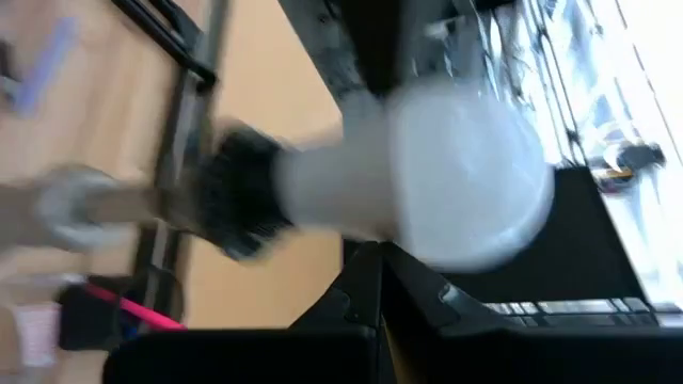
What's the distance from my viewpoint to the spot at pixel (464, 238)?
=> Around 12.4 cm
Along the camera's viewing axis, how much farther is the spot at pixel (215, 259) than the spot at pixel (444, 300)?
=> Around 51.8 cm
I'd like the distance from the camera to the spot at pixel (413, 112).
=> Around 12.7 cm
